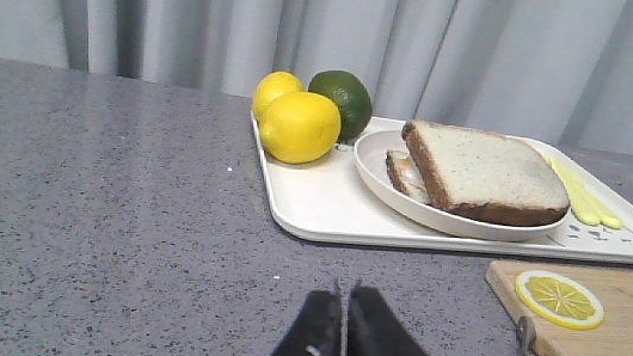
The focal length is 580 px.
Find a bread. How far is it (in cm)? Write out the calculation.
Position in the image: (480, 175)
Endpoints: (414, 164), (564, 189)
Size in the image = sqrt((564 - 414)**2 + (189 - 164)**2) = 152 px
Real size ~ 13.7 cm
Depth = focal length * real size / size in the image = 580 * 13.7 / 152 = 52.3 cm
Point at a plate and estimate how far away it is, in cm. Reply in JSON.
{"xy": [372, 146], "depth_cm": 57.8}
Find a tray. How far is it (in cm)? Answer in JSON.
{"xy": [321, 202], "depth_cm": 48.7}
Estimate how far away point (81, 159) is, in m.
0.468
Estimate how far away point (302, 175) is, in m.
0.525
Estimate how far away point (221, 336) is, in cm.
32.0
